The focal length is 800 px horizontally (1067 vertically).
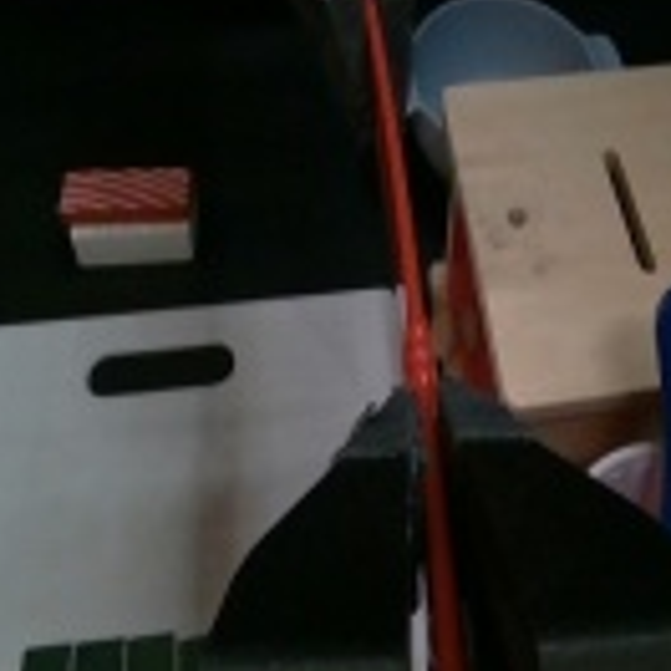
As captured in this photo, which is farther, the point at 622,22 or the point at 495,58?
the point at 622,22

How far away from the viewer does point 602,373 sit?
0.907 ft

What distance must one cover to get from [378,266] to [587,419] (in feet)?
0.61

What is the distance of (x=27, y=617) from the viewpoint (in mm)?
357

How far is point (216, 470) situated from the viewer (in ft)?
1.28

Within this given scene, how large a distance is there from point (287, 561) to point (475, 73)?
426mm

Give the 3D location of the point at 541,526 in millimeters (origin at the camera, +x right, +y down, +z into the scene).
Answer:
(24, 17, 91)

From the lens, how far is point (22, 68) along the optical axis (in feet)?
1.73

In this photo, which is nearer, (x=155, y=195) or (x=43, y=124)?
(x=155, y=195)

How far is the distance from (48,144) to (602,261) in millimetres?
344

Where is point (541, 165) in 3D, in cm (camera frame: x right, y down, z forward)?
(8.6, -5.3, 32.5)

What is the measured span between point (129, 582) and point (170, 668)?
0.06 meters

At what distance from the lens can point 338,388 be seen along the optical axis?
410 millimetres

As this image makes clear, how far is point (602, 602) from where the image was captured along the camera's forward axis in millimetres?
77

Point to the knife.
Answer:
(399, 195)

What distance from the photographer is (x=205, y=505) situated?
1.249 feet

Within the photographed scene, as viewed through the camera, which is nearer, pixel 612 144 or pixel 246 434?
pixel 612 144

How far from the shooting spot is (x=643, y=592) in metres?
0.08
